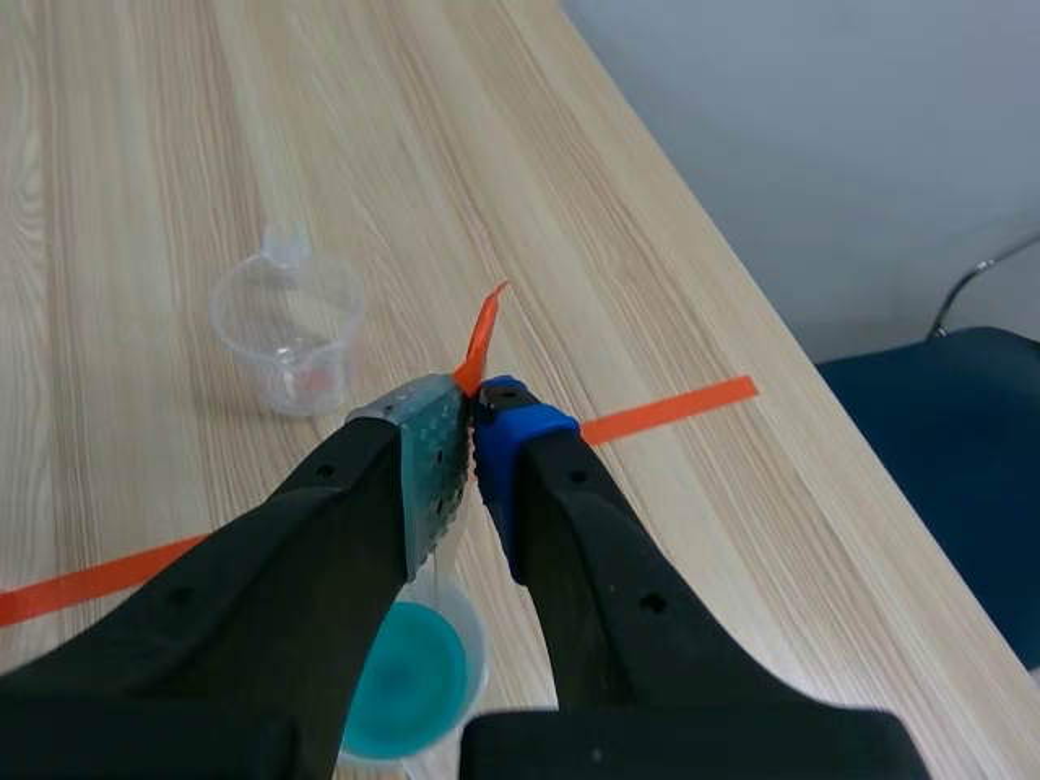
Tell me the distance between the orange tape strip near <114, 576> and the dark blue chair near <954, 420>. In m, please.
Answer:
about 0.920 m
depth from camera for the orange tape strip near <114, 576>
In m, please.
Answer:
about 0.381 m
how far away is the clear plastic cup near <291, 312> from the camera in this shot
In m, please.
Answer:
about 0.449 m
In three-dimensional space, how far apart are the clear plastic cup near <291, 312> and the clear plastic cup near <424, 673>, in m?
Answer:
about 0.257 m
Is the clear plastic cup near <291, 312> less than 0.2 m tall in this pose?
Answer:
yes
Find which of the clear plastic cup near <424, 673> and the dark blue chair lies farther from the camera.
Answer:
the dark blue chair
